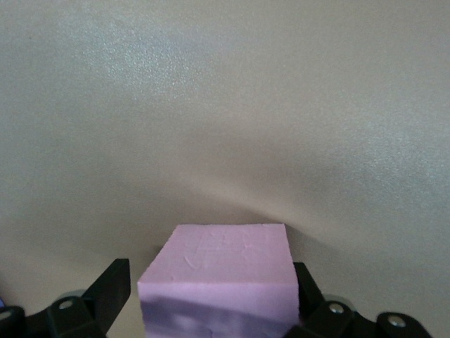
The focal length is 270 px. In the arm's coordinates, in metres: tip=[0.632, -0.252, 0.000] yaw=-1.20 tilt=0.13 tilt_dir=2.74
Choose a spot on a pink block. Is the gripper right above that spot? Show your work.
Pink block: at (219, 281)
Spot straight below the gripper: (211, 269)
Gap right in the picture ~ 0.013 m
Gap up in the picture ~ 0.030 m (measured parallel to the ground, though from here the point appears below the landing spot)
Picture right, in the arm's axes = (cos(yaw), sin(yaw)) = (cos(-1.20), sin(-1.20)) = (0.362, -0.932)
Picture up, in the arm's axes = (-sin(yaw), cos(yaw)) = (0.932, 0.362)
Move = gap right * picture right + gap up * picture up = 0.013 * (0.362, -0.932) + 0.030 * (0.932, 0.362) = (0.033, -0.001) m
New position = tip + move = (0.632, -0.252) + (0.033, -0.001) = (0.665, -0.253) m
Distance to move = sqrt(0.033**2 + (-0.001)**2) = 0.033 m
Lined up (within 0.02 m)? 0.033 >= 0.02, so no
